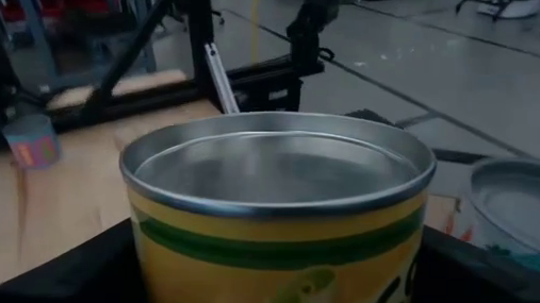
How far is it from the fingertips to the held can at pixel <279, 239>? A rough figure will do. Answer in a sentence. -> The held can at pixel <279, 239> sits 5 centimetres from the gripper's fingertips.
